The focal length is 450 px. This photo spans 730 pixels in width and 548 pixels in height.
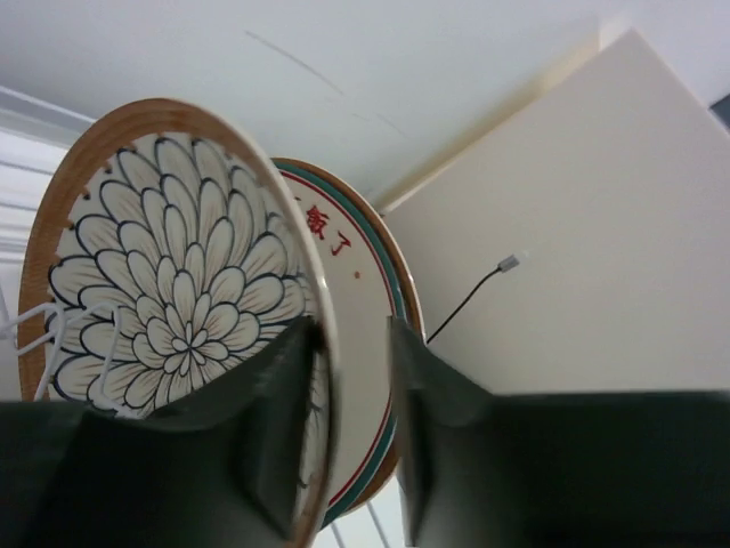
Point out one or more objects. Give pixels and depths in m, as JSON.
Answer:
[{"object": "petal-patterned plate", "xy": [171, 263], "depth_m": 0.186}]

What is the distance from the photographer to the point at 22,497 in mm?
34

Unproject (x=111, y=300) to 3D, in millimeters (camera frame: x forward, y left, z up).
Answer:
(199, 115, -12)

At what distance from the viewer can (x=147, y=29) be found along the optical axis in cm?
38.5

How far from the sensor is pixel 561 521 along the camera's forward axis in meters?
0.03

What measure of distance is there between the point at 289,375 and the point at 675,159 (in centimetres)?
82.3

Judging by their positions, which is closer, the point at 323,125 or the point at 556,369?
the point at 323,125

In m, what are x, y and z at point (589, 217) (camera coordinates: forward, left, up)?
(0.774, -0.382, 0.099)

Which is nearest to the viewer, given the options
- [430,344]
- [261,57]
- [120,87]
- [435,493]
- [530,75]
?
[435,493]

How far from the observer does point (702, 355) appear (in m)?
0.70

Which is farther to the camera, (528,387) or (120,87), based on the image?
(528,387)

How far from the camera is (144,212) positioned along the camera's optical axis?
0.600 feet

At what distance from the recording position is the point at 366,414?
20.1 cm

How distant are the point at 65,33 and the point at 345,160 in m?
0.43

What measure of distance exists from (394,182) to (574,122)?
34.4 centimetres

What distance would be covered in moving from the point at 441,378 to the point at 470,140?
2.786 feet

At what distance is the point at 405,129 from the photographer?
2.453 ft

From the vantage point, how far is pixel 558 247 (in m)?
0.80
